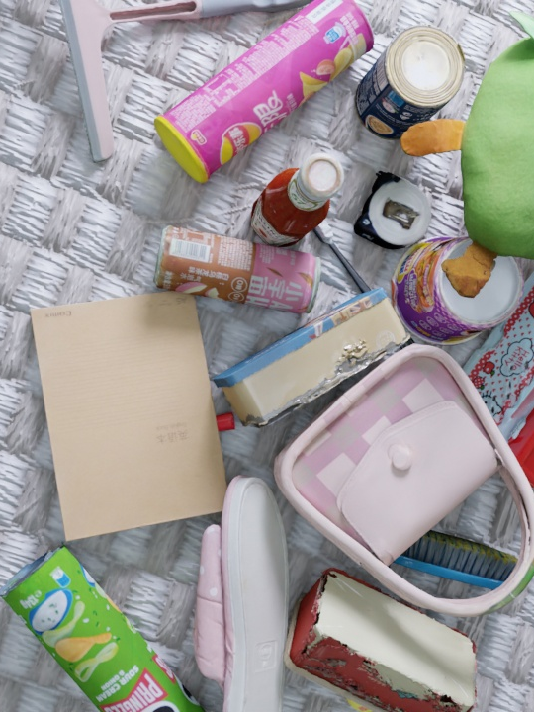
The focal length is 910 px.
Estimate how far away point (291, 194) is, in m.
0.74
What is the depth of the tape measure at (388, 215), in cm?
87.6
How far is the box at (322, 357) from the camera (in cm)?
82.6
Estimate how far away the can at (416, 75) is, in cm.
84.0
